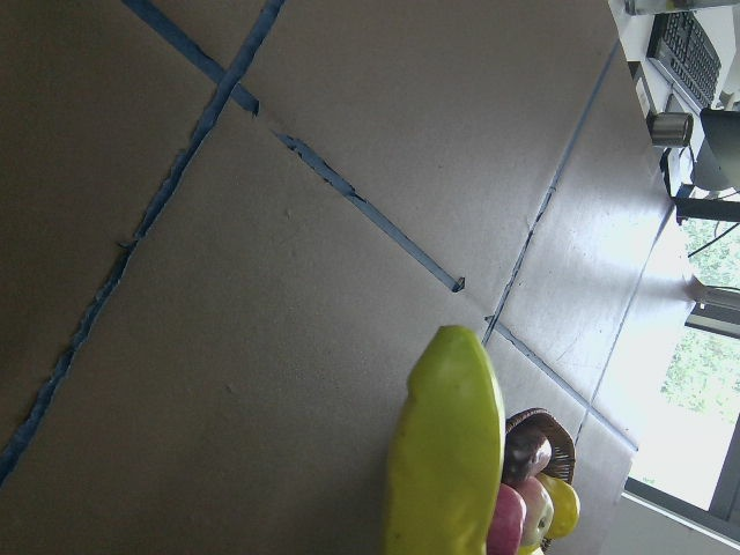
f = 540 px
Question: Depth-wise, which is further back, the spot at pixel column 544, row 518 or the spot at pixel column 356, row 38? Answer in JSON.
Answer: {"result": "spot at pixel column 544, row 518"}

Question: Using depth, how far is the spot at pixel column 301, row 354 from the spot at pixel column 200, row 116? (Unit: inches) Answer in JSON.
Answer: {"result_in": 7.2}

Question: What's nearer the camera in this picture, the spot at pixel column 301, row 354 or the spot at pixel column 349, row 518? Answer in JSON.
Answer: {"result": "spot at pixel column 301, row 354"}

